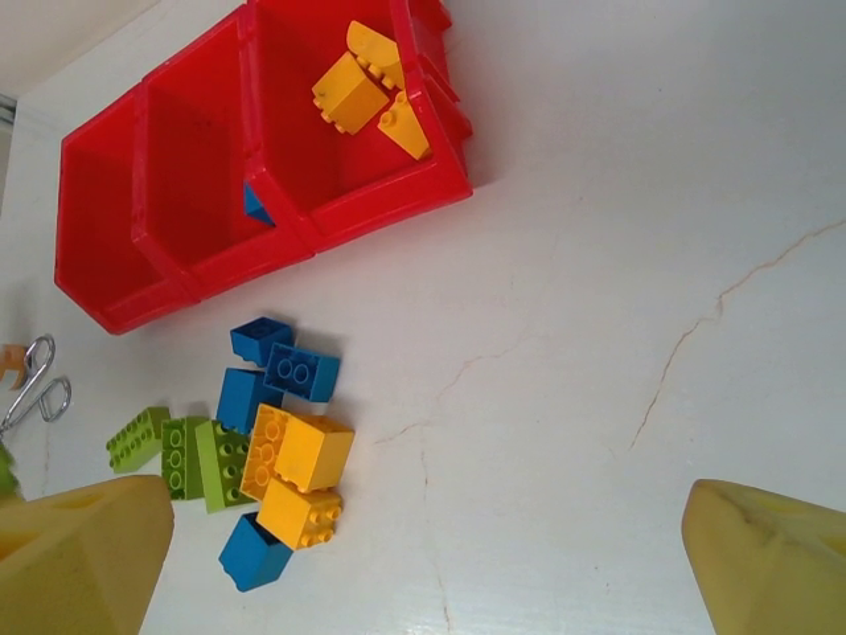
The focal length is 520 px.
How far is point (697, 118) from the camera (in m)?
0.27
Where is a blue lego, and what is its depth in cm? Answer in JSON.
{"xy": [254, 558], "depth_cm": 33.5}
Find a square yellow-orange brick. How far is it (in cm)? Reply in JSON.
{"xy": [315, 443], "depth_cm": 32.5}
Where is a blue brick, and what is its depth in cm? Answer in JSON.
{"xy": [245, 390], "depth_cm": 36.4}
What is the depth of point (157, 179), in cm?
39.5
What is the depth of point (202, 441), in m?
0.38
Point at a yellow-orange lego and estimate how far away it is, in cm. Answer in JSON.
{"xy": [300, 519], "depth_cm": 32.1}
